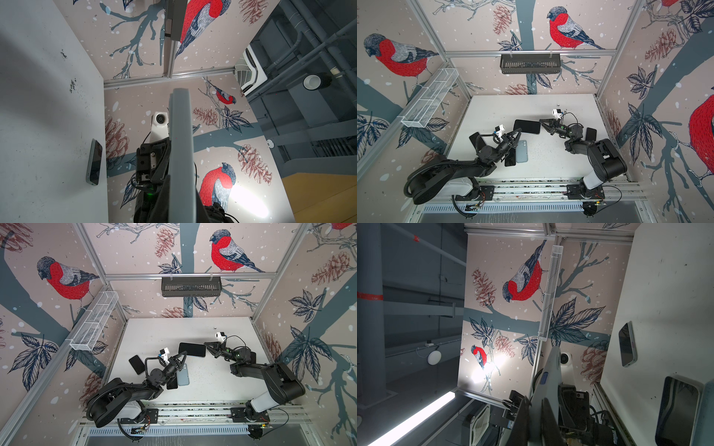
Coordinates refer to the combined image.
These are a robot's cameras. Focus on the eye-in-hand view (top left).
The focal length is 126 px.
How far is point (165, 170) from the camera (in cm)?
22.5
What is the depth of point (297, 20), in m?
1.524
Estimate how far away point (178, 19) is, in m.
0.386
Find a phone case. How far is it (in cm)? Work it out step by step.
Position in the image: (180, 145)
Edge pixels: (170, 155), (193, 155)
Span in the image = 193 − 170 = 23 px
Real span ≈ 1.2 cm
Distance from the camera = focal length × real span ÷ span in the image = 126 × 1.2 ÷ 23 = 6.6 cm
